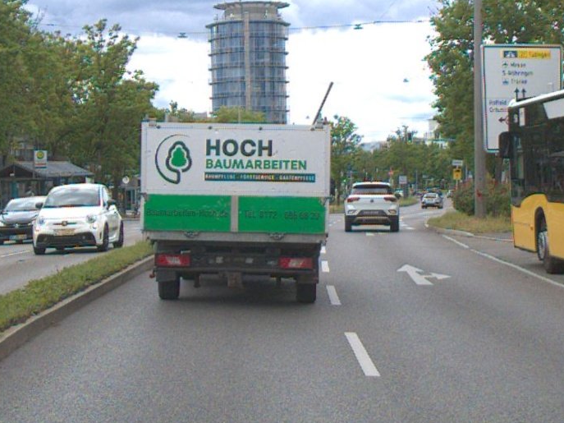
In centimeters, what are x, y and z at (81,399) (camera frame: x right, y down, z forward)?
(-138, 123, 912)

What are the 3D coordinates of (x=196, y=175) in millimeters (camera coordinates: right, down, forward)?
(-957, -386, 14763)

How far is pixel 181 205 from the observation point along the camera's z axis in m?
14.8

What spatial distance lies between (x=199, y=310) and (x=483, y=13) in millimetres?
30182

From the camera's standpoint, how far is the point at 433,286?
1944 cm

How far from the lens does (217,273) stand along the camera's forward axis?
49.9ft

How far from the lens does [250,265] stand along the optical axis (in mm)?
15230

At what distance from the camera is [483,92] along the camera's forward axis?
38456 millimetres

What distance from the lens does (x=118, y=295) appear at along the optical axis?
56.1 ft

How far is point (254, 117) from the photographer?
48.2 feet

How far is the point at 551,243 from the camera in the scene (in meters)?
22.4

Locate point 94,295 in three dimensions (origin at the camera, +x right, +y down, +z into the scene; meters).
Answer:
(-2.26, 0.96, 15.85)

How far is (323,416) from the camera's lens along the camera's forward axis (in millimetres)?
8790

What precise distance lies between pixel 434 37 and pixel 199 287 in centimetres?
3156
